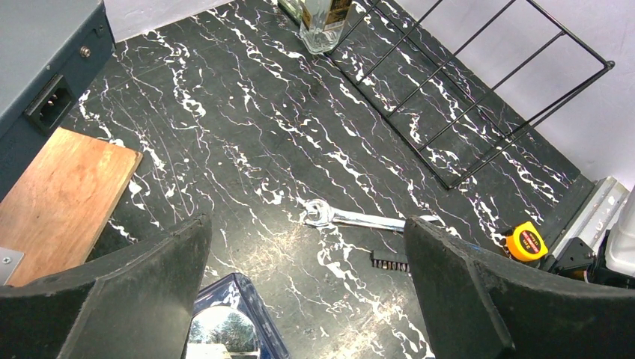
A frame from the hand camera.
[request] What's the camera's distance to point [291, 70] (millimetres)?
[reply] Around 598mm.
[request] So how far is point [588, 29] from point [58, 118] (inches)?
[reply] Around 29.7in.
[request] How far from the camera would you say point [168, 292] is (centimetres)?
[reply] Around 10.5cm.
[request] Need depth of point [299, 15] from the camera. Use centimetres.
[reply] Around 64.0cm.
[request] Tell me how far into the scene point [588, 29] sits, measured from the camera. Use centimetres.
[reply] Around 54.7cm.
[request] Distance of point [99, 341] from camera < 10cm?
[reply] Yes.
